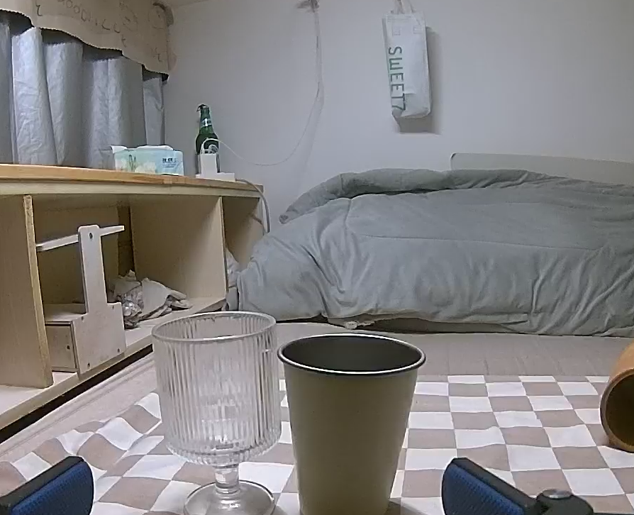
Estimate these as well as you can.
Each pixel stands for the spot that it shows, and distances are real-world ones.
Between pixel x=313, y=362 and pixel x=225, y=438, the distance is 7.5 centimetres.
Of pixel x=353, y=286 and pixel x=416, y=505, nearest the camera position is pixel x=416, y=505.
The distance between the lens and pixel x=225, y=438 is 27.7 centimetres.
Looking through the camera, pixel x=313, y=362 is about 32.4 centimetres away.
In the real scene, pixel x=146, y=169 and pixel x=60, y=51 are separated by 38.0 centimetres, point to point.
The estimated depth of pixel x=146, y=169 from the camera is 115.9 centimetres.
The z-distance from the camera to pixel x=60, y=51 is 110.4 centimetres.
